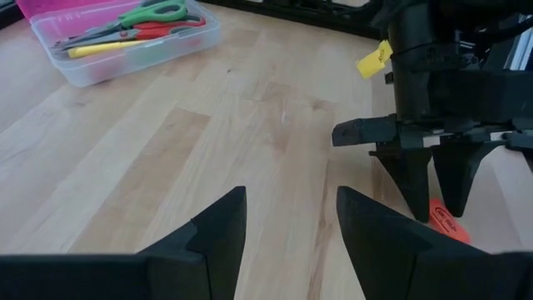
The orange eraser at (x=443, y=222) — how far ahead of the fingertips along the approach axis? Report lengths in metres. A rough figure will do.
0.11 metres
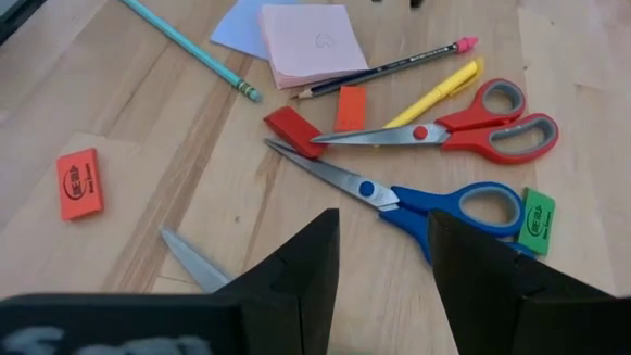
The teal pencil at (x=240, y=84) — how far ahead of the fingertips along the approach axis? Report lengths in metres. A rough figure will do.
0.17 metres
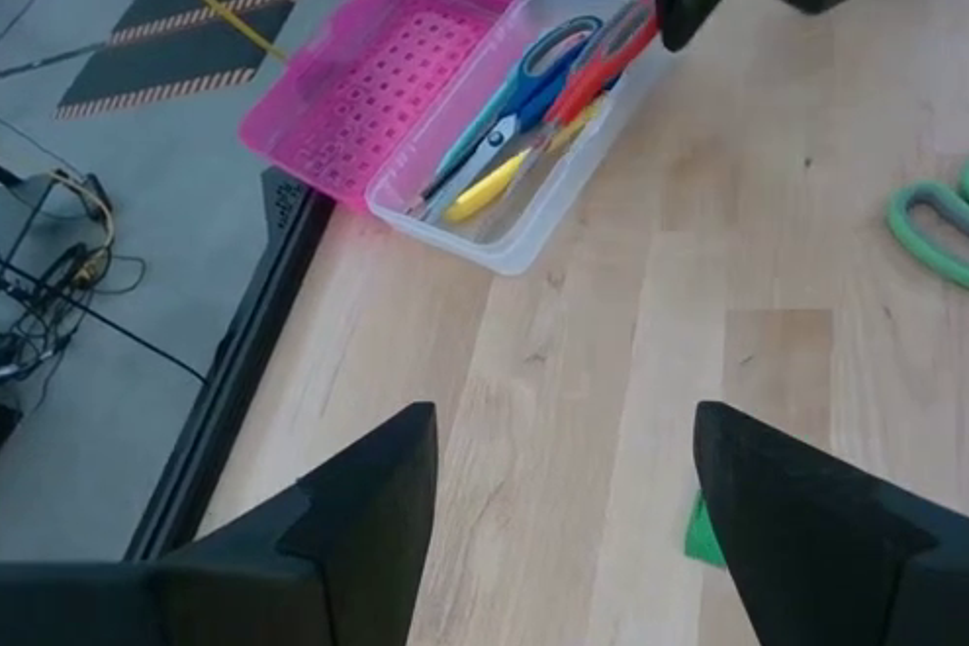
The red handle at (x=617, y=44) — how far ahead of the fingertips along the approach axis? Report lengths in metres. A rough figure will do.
0.33 metres
